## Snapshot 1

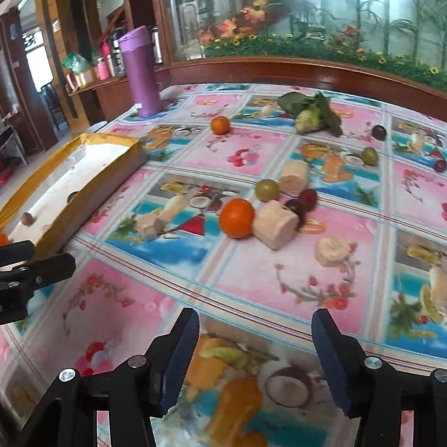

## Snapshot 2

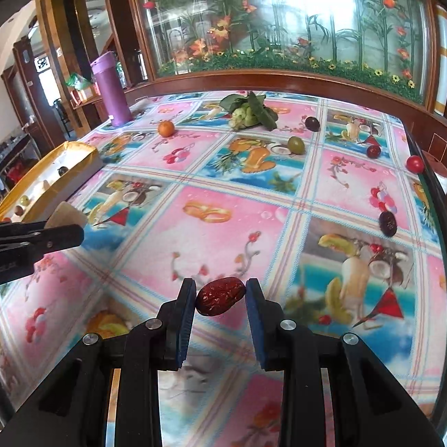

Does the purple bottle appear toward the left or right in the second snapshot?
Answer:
Left
